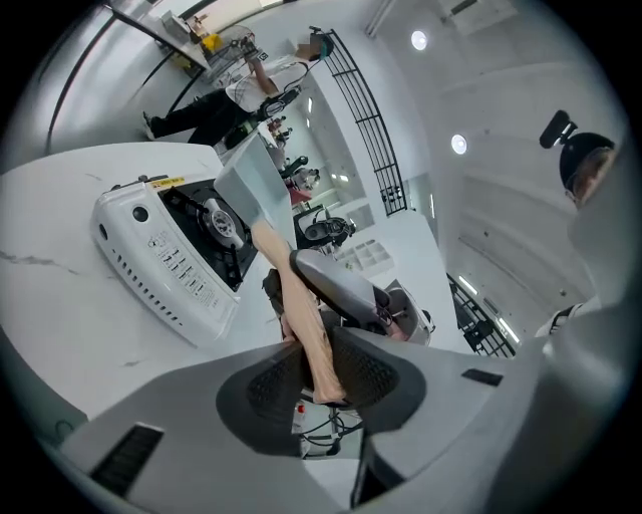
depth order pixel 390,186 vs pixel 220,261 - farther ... pixel 390,186
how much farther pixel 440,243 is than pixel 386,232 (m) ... 1.24
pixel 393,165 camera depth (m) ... 4.01
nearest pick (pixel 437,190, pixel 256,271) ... pixel 256,271
